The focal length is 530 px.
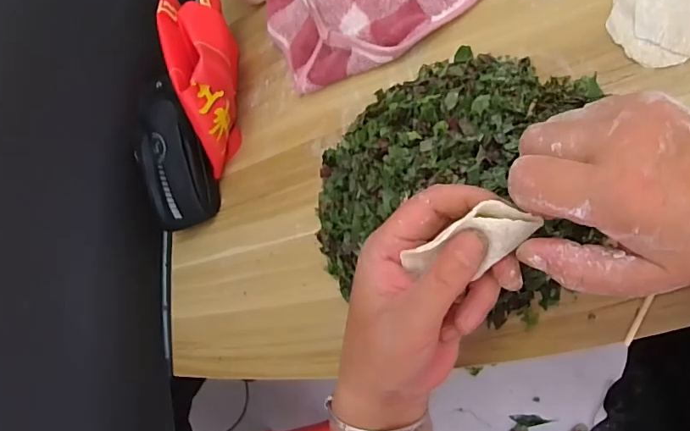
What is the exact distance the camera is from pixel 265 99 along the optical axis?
55.9cm

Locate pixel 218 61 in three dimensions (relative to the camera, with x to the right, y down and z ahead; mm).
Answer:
(-130, -144, 489)

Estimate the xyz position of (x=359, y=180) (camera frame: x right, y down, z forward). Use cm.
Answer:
(1.1, -2.6, 38.3)

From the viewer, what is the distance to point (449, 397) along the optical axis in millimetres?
1145

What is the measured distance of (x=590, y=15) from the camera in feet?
1.08

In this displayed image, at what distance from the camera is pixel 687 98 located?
0.27m

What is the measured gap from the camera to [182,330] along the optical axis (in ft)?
1.90

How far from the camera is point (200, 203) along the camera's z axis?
554 millimetres

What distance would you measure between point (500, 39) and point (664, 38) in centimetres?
13.3

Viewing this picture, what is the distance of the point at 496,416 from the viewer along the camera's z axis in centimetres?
105.1

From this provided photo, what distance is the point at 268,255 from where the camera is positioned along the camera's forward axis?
0.50 meters

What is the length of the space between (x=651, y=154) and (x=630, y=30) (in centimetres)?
17.7

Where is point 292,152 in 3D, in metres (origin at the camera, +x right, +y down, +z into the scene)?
(-0.052, -0.060, 0.510)

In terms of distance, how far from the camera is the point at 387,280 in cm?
26.3

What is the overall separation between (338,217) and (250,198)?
172 mm
